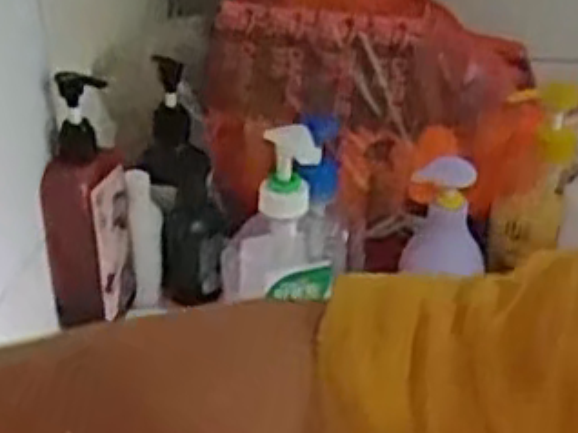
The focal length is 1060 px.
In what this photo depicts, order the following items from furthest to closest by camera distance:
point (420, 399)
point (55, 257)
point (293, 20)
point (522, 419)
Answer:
point (293, 20)
point (55, 257)
point (420, 399)
point (522, 419)

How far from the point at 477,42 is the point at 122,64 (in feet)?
0.934

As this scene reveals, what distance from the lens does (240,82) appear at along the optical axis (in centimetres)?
89.2

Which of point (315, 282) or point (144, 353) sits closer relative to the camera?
point (144, 353)

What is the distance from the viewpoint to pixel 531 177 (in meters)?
0.921

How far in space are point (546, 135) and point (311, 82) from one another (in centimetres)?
19.9

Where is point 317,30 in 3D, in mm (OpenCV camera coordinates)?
(22, -146, 837)

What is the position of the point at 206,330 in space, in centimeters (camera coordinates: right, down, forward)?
(-2.7, 3.7, 34.0)

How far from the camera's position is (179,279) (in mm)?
844

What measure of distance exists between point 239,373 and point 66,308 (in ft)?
1.524

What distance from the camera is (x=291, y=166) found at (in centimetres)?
73.1

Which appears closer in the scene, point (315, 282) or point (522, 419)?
point (522, 419)

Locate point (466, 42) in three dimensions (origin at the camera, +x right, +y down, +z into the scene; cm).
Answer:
(14.2, -13.9, 85.8)

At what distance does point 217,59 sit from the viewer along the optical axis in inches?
35.07

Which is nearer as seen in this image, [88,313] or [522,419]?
[522,419]

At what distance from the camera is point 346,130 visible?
88.5 cm

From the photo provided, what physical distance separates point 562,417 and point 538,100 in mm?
606

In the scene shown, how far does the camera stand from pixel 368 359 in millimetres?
327

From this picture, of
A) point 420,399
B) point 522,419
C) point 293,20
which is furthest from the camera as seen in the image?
point 293,20

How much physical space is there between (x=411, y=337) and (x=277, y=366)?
1.72 inches

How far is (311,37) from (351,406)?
21.97 inches

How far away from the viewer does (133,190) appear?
0.793 metres

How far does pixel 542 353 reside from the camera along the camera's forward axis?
0.912 feet
